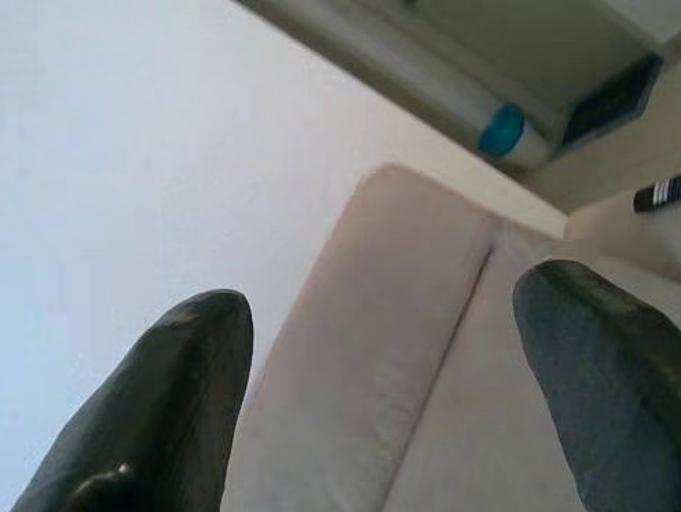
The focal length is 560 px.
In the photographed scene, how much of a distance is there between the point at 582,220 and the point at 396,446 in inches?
21.93

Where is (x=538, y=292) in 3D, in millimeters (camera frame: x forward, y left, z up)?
(101, -35, -7)

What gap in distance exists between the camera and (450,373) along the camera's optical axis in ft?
2.320

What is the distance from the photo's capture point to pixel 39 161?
0.906 metres

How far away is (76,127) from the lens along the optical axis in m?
0.930

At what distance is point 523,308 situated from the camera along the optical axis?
109mm

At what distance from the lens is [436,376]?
0.705 meters

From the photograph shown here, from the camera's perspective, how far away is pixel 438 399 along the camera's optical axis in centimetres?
69.5

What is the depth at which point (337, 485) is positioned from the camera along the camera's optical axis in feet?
2.133

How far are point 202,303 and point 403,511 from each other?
2.097 ft

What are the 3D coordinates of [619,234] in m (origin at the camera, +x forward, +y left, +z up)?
(0.881, -0.439, 0.033)

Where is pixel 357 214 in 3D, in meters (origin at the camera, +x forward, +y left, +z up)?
(0.793, -0.023, 0.059)

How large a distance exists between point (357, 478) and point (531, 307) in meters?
0.605

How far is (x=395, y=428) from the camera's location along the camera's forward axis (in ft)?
2.222

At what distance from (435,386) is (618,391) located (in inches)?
25.59

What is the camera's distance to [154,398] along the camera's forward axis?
65 mm
